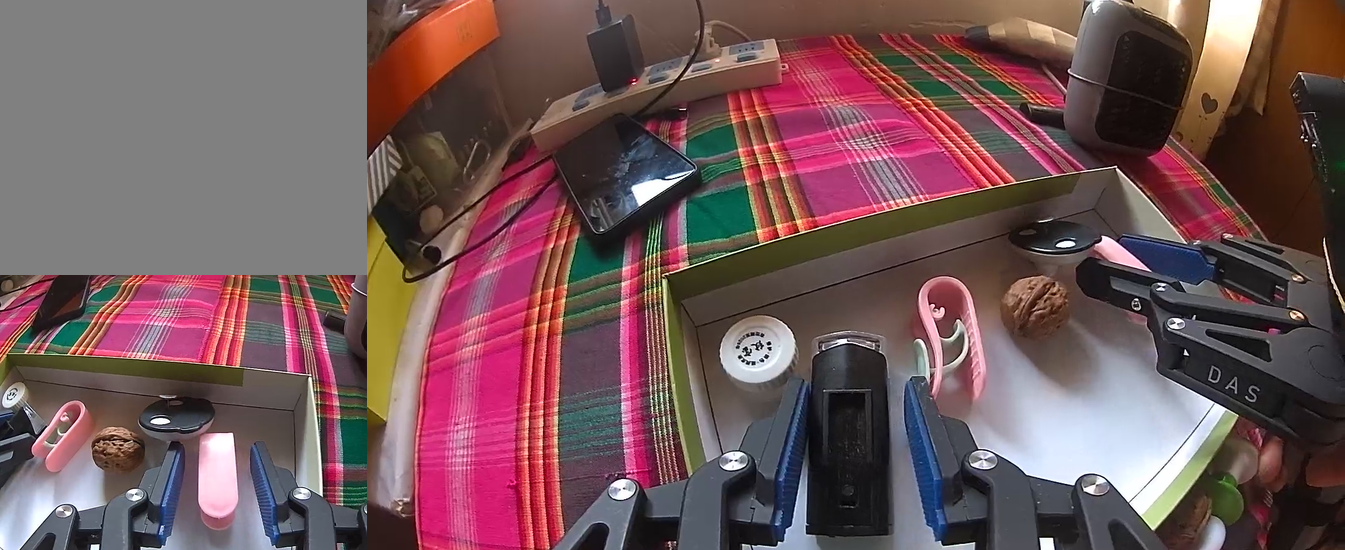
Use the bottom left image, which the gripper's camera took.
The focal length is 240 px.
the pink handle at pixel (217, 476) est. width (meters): 0.02
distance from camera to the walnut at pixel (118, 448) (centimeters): 11
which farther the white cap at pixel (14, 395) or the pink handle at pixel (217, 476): white cap
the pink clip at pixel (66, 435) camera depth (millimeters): 123
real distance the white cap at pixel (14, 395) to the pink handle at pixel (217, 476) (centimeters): 17
